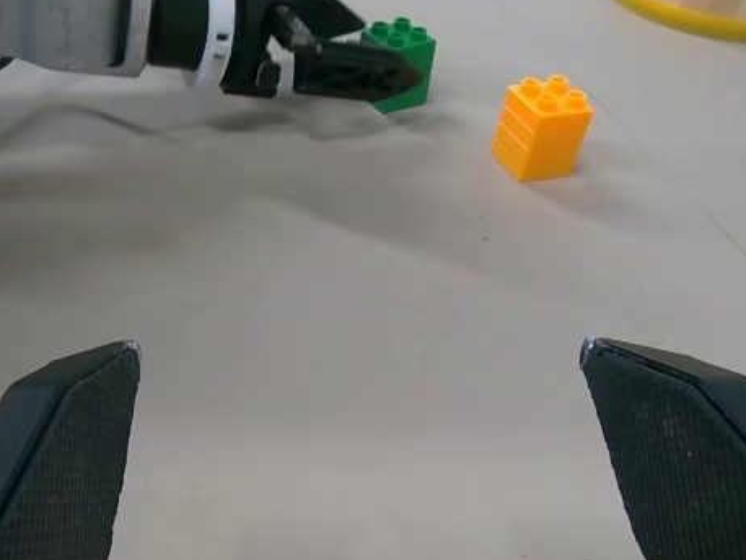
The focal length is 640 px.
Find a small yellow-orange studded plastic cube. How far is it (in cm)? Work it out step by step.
Location: (546, 116)
Edge pixels: (522, 179), (561, 75)
Size in pixels = sqrt((561 - 522)**2 + (179 - 75)**2) = 111 px
Physical size ~ 5.7 cm
Distance from the camera = focal length * physical size / size in pixels = 640 * 5.7 / 111 = 32.9 cm
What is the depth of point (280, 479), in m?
0.20
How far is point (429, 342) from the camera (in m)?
0.24
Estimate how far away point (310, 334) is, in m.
0.24
